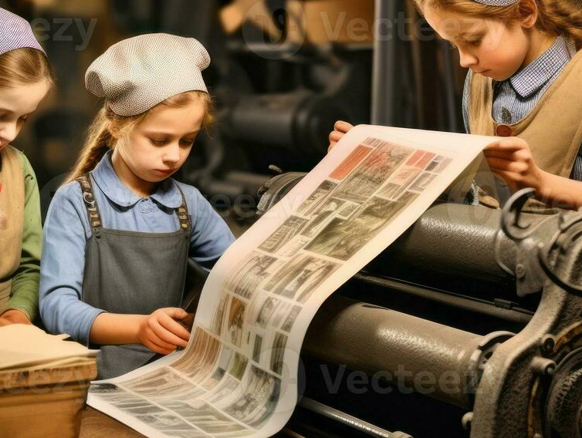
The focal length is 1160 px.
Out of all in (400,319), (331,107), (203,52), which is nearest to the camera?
(400,319)

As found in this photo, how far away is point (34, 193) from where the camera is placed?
2.20 m

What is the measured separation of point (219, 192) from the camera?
4554 millimetres

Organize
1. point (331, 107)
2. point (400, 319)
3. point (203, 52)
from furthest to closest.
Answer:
1. point (331, 107)
2. point (203, 52)
3. point (400, 319)

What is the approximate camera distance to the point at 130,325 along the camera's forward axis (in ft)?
6.33

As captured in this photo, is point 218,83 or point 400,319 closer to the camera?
point 400,319

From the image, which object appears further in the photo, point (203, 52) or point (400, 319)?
point (203, 52)

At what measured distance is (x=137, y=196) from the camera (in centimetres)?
210

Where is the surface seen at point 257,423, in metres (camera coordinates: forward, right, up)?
(1.73, -0.05, -0.31)

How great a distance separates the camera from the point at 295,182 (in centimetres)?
210

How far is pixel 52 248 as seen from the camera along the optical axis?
2015 mm

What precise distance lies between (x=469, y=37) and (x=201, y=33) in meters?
2.86

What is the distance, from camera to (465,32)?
2.09 m

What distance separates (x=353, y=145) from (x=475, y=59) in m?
0.31

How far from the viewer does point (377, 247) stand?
170 cm

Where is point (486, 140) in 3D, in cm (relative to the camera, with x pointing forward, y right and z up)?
(176, 30, 12)

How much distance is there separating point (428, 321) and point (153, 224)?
2.17 ft

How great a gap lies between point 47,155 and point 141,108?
9.31ft

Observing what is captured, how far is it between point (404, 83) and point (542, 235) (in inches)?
92.7

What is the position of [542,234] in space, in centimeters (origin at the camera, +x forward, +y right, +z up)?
(152, 33, -2)

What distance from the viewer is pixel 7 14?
206 centimetres

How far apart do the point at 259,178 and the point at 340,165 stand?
98.5 inches
